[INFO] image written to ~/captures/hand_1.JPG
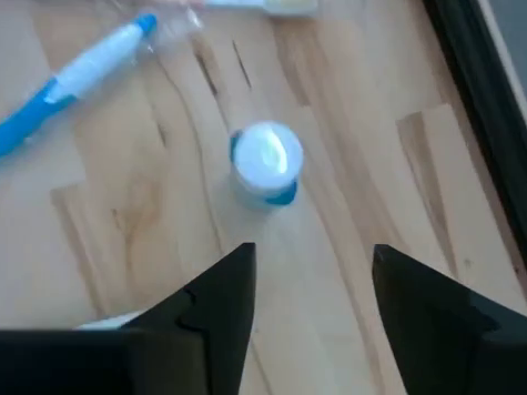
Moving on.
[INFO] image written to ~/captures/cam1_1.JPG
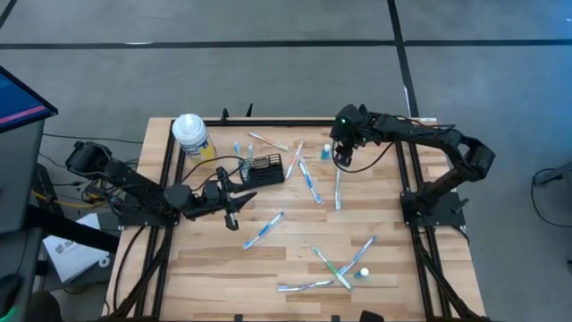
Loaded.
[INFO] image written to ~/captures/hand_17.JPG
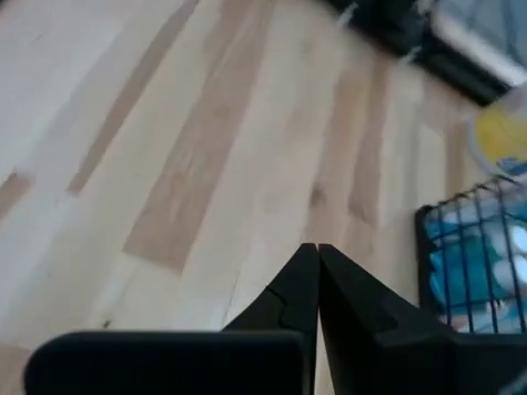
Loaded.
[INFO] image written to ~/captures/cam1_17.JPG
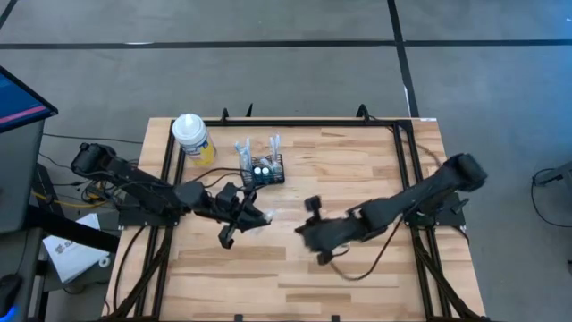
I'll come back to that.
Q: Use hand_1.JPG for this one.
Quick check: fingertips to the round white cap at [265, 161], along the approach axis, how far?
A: 1.7 centimeters
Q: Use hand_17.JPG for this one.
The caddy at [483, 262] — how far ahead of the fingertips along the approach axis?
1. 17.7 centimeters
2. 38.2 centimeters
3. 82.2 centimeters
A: 1.
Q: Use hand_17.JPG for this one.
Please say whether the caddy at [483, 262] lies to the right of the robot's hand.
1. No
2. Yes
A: 2.
